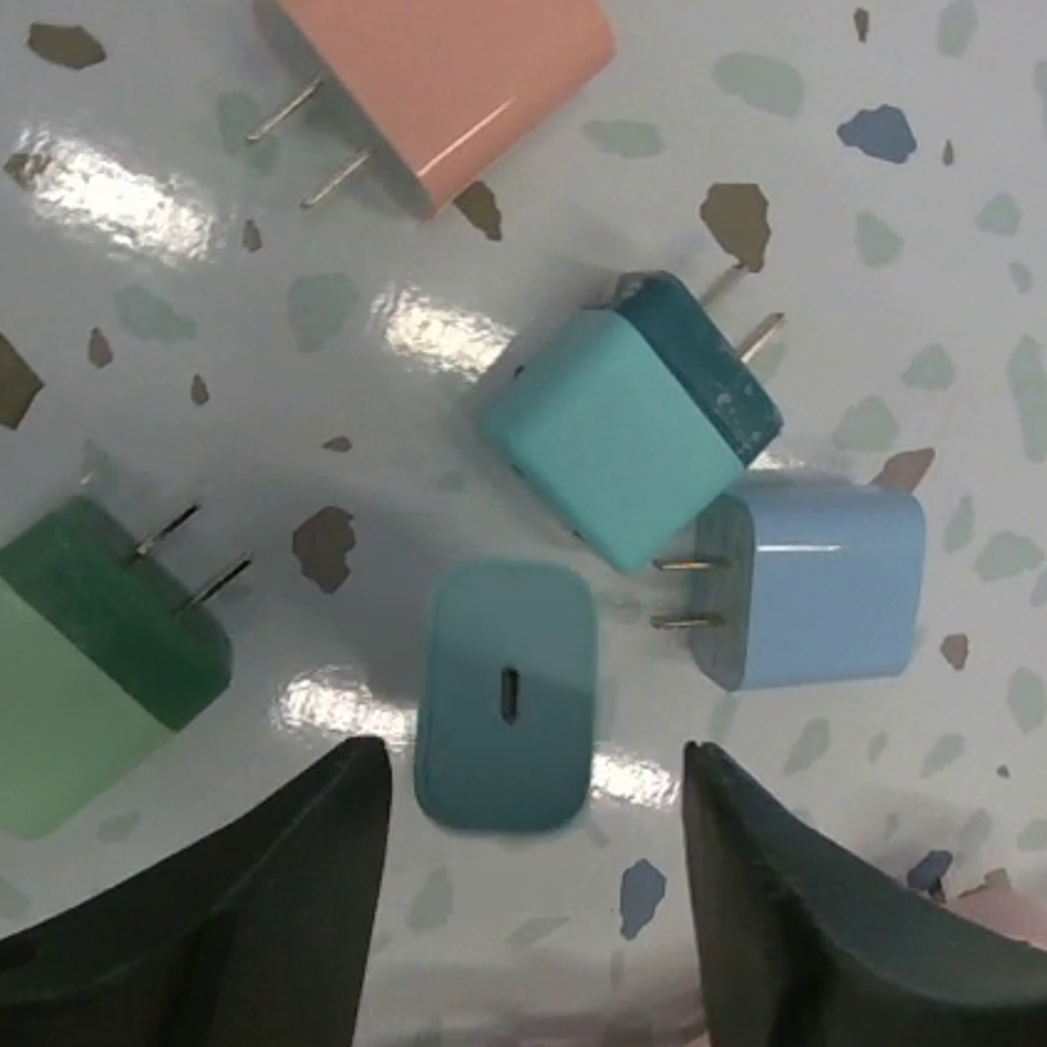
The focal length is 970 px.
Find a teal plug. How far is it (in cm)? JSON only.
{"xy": [638, 415], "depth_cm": 17.7}
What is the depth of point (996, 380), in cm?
23.5
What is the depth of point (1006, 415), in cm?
23.9
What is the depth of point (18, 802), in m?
0.16
